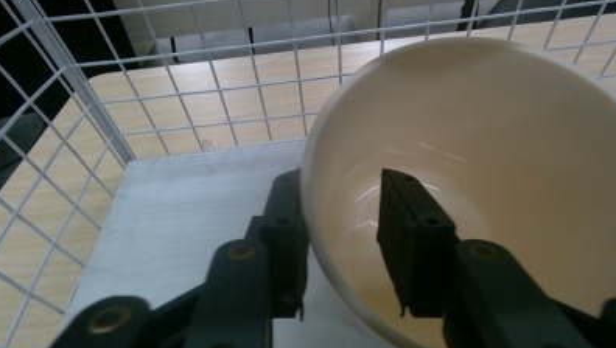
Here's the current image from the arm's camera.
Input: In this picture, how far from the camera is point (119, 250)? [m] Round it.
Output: around 0.19 m
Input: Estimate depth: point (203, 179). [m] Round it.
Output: around 0.22 m
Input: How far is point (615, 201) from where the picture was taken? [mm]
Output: around 108 mm
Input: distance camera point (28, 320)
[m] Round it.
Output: around 0.17 m
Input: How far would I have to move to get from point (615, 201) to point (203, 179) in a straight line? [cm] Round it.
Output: around 20 cm
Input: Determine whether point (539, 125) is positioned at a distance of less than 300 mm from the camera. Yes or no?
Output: yes
